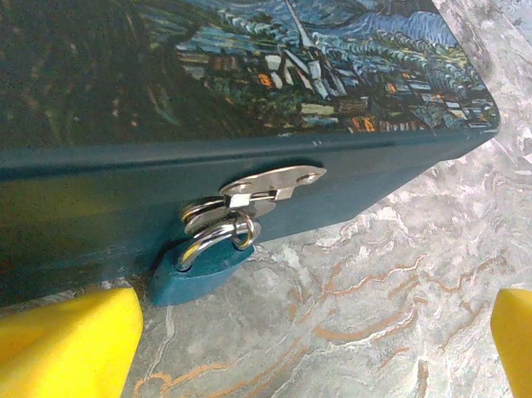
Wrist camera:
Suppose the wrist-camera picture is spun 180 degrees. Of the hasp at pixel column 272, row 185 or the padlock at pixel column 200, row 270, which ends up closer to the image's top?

The padlock.

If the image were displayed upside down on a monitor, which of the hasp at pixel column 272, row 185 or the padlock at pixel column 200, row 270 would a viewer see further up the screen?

The padlock.

